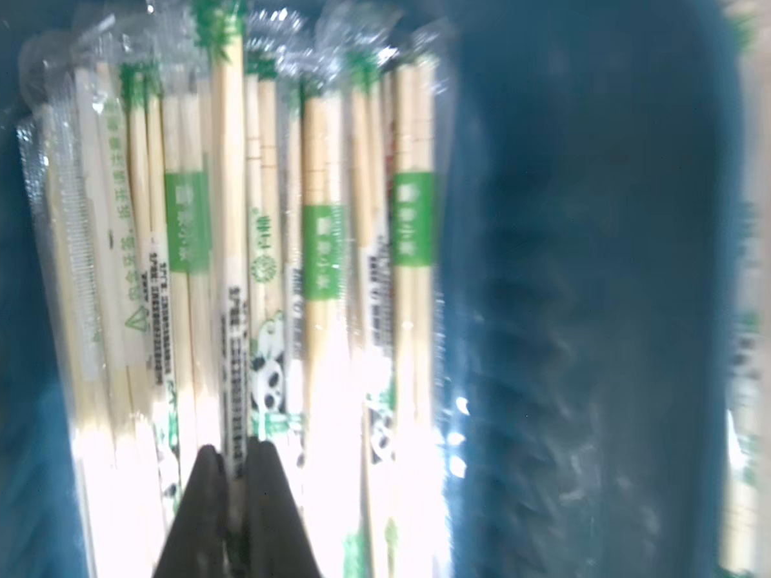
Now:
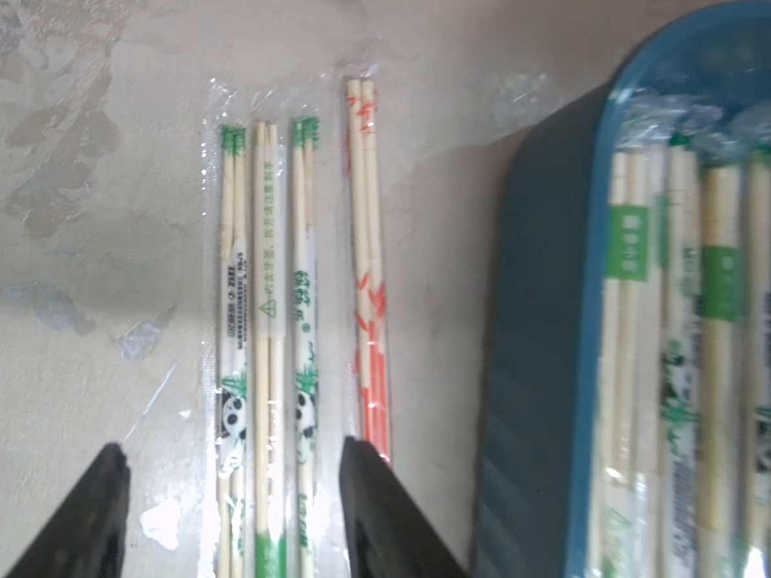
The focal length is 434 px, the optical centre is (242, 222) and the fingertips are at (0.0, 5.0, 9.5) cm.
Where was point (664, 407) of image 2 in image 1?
[248, 423]
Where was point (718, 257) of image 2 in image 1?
[314, 220]
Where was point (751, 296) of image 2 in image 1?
[358, 262]
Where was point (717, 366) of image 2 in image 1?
[319, 356]
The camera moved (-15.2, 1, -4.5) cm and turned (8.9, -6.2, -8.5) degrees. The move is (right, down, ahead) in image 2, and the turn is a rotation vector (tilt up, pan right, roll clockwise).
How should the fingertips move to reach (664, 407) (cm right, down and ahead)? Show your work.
Same point in image 1: (248, 423)
Lens distortion: small
With the camera's turn undone = (248, 423) rotated by (-8.9, 6.2, 8.5) degrees = (260, 515)
Disparity in x = 260 - 664 = -404 px
Pixels from centre = 260 - 242 = 18 px
Depth = (focal length * move right - pixels from centre * move ahead) / disparity = (434 * (-15.2) - 18 * (-4.5)) / (-404) = (-6596.8 - (-81)) / (-404) = -6515.8 / (-404) = 16.1 cm
Right of the camera ≈ 15.7 cm
Down from the camera ≈ 6.5 cm
From the fingertips = (right, down, depth) - fingertips = (15.7, 6.5, 16.1) - (0.0, 5.0, 9.5) = (15.7, 1.5, 6.6) cm
Would closing now pinch that exact spot? no
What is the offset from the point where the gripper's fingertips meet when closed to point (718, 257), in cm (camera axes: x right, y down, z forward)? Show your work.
Same point in image 1: (314, 220)
Lens distortion: small
With the camera's turn undone = (314, 220) rotated by (-8.9, 6.2, 8.5) degrees = (359, 303)
Disparity in x = 359 - 718 = -359 px
Pixels from centre = 359 - 242 = 117 px
Depth = (focal length * move right - pixels from centre * move ahead) / disparity = (434 * (-15.2) - 117 * (-4.5)) / (-359) = (-6596.8 - (-526.5)) / (-359) = -6070.3 / (-359) = 16.9 cm
Right of the camera = (x - centre x) * depth / focal length = (718 - 242) * 16.9 / 434 = 18.5 cm
Down from the camera = (y - centre y) * depth / focal length = (257 - 222) * 16.9 / 434 = 1.4 cm
From the fingertips = (right, down, depth) - fingertips = (18.5, 1.4, 16.9) - (0.0, 5.0, 9.5) = (18.5, -3.6, 7.4) cm
Would closing now pinch that exact spot? no
